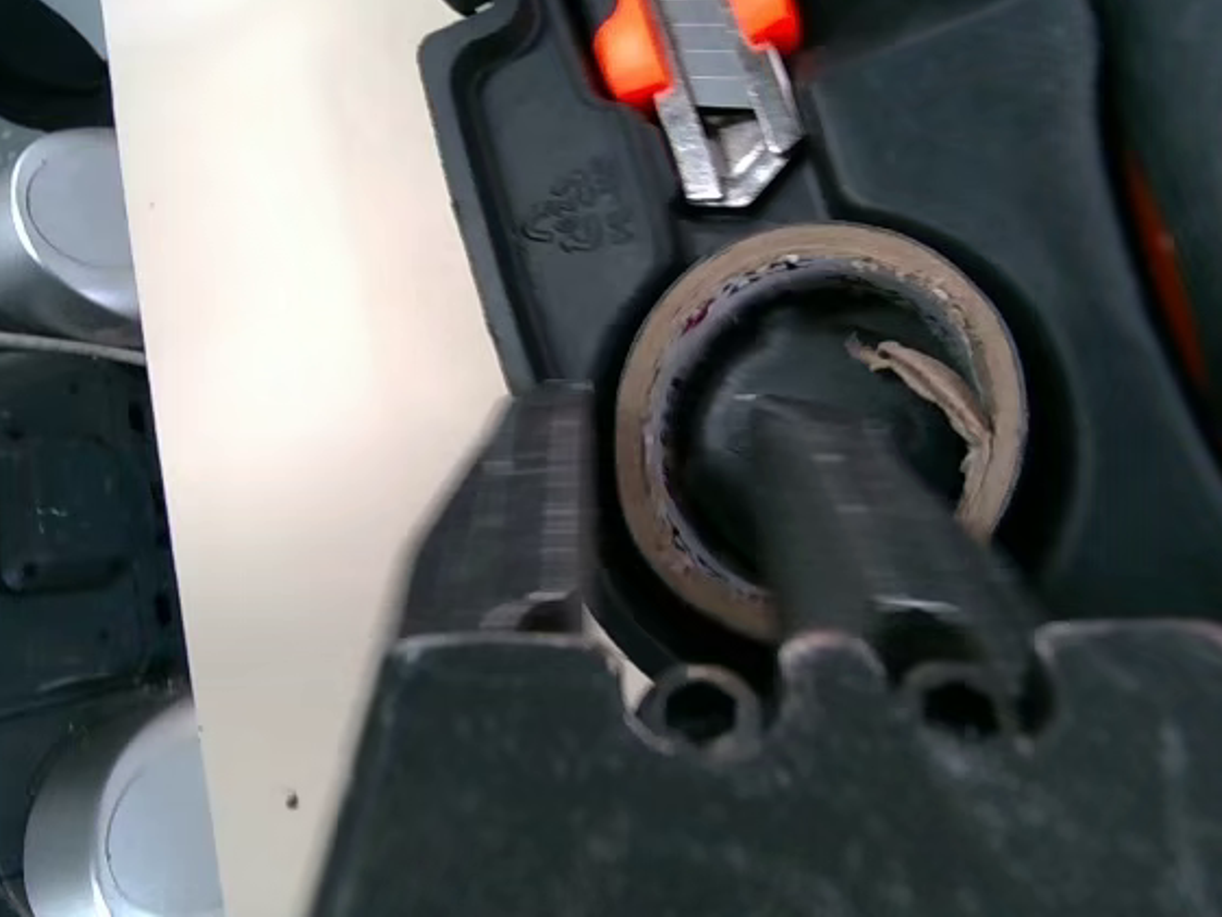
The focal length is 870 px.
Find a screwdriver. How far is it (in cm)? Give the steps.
Position in the image: (695, 33)
Edges: (593, 44), (799, 29)
Size in pixels = sqrt((799 - 593)^2 + (44 - 29)^2) = 207 px
Physical size ≈ 2.8 cm
Depth = focal length * physical size / size in pixels = 870 * 2.8 / 207 = 11.8 cm
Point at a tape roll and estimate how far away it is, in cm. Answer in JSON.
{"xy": [787, 262], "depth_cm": 11.2}
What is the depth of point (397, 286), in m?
0.15
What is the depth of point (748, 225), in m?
0.11
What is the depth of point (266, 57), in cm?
16.9
